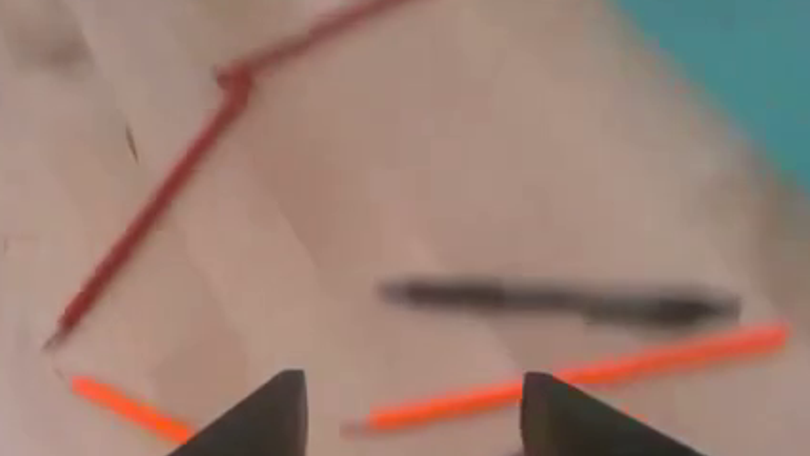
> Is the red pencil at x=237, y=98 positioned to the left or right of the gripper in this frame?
Left, no doubt.
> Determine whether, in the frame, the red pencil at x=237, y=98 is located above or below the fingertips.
The red pencil at x=237, y=98 appears above the fingertips in the frame.
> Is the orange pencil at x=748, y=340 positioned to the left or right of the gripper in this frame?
Right, no doubt.
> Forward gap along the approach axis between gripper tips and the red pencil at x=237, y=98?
I'd say 25.1 centimeters.
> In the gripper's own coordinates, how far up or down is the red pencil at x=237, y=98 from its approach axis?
It's 3.8 centimeters up in the gripper's frame.
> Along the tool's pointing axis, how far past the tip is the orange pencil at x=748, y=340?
Roughly 11.7 centimeters.
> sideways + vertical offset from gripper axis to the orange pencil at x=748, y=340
Shift 13.3 centimeters right and 4.2 centimeters down.
